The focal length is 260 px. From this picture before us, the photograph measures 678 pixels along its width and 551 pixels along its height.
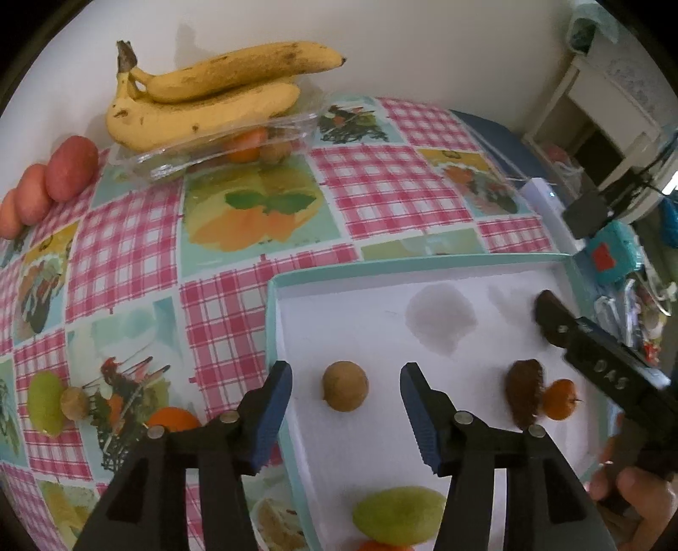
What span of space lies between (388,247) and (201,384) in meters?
0.159

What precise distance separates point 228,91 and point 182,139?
7.3 centimetres

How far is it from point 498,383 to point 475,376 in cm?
2.5

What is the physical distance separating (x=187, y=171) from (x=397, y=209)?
19.2 centimetres

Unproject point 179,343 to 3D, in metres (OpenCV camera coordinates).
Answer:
(-0.106, 0.029, 0.142)

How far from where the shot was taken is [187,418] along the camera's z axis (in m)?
0.112

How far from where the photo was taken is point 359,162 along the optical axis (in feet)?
0.744

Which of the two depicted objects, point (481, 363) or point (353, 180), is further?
point (353, 180)

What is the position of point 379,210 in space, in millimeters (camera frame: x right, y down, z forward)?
(29, -71, 199)

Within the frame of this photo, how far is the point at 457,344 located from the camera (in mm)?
171

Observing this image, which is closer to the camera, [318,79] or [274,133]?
[274,133]

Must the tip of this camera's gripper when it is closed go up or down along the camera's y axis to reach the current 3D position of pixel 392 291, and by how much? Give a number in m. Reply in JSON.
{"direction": "up", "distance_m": 0.040}

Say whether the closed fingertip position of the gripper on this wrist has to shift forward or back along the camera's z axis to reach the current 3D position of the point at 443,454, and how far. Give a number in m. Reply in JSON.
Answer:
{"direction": "back", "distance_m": 0.067}

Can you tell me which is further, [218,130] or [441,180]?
[441,180]

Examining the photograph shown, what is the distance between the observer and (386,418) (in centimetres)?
14.6

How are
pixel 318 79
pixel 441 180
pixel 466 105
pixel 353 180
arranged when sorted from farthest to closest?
pixel 466 105 > pixel 318 79 > pixel 441 180 > pixel 353 180

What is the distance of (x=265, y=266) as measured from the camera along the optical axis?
0.166 metres

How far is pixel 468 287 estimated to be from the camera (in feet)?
0.622

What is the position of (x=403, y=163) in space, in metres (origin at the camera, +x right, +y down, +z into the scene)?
(0.062, -0.139, 0.239)

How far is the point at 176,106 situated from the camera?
0.138m

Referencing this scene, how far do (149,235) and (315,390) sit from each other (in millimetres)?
173

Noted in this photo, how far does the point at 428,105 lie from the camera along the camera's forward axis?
31.3 centimetres

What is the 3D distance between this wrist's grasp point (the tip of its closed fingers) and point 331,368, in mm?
9

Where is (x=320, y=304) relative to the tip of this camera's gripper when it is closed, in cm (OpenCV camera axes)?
(-1.4, -3.1, 3.3)

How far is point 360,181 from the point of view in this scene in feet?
0.692

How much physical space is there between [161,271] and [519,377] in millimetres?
264

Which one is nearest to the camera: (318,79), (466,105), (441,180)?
(441,180)
